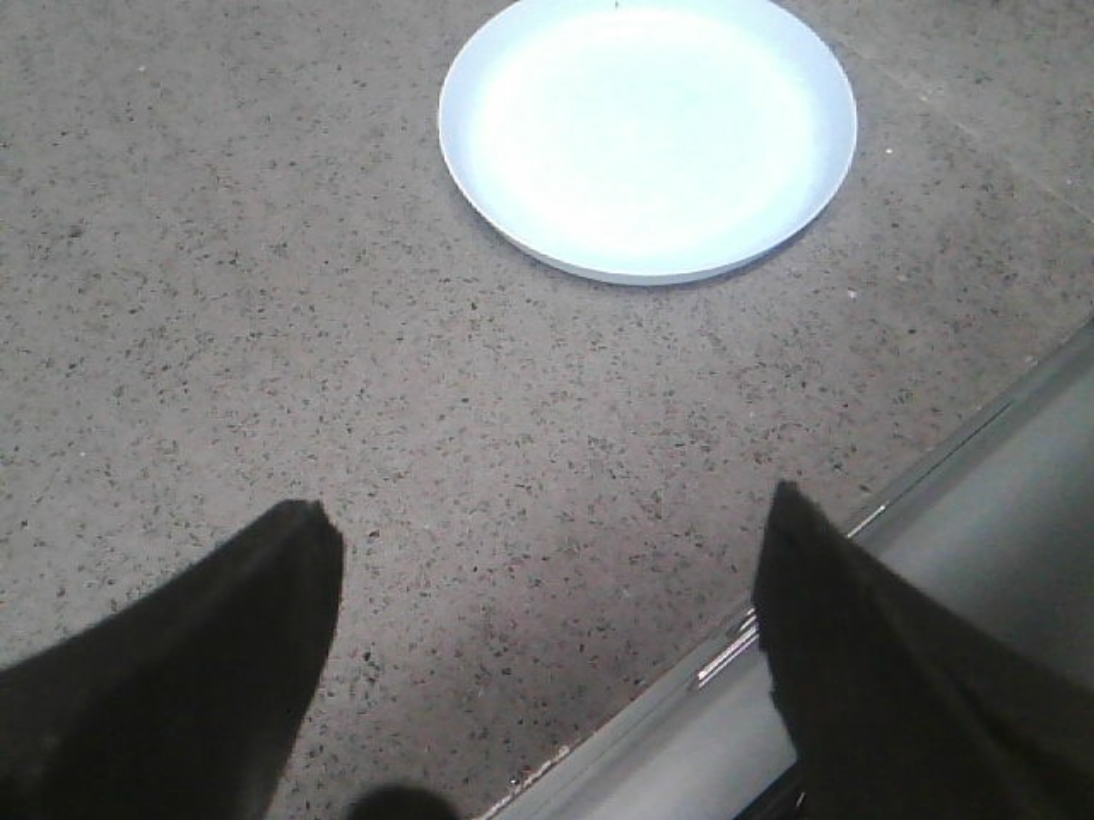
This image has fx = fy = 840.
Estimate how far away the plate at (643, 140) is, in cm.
36.3
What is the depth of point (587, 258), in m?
0.35
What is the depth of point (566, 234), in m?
0.36
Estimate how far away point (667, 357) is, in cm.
33.3
